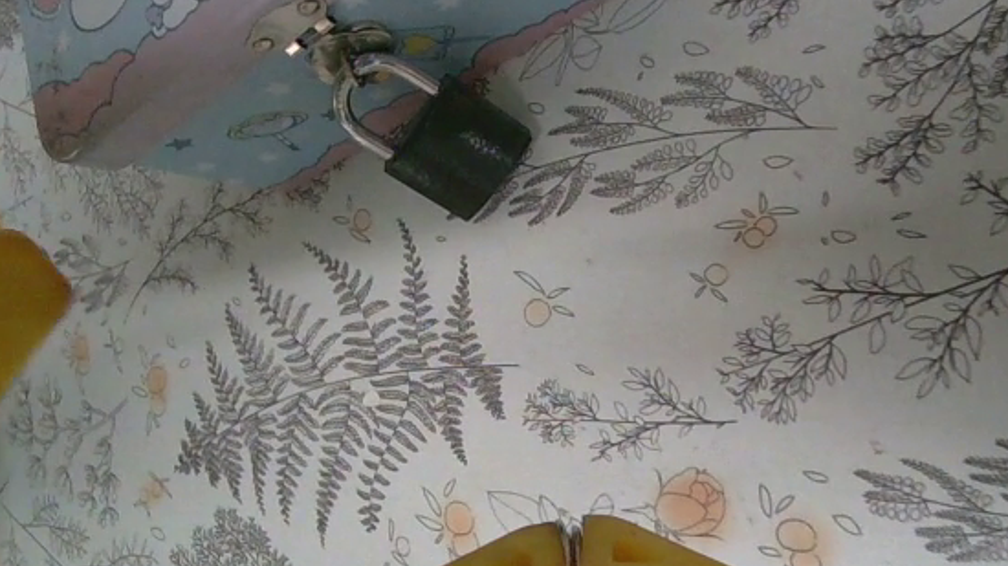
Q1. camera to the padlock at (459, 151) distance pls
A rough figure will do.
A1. 0.19 m

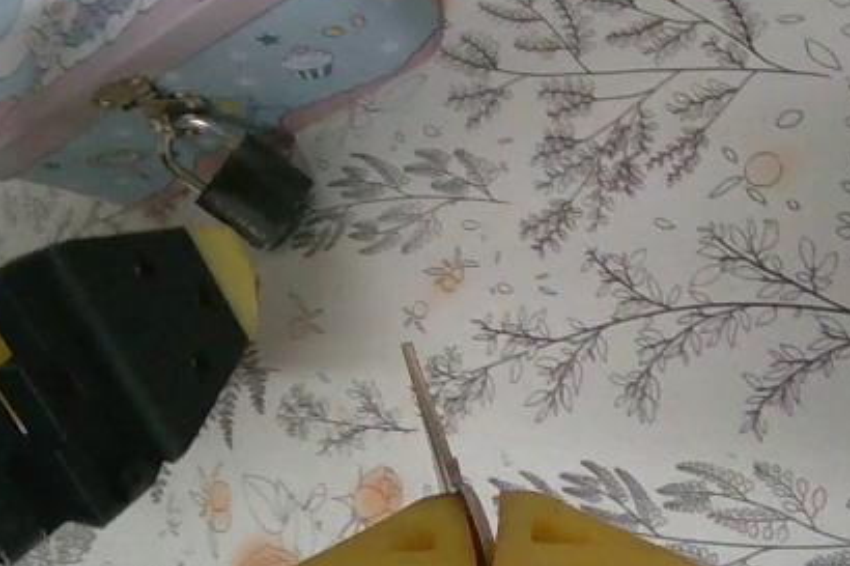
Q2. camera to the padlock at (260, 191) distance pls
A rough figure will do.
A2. 0.27 m

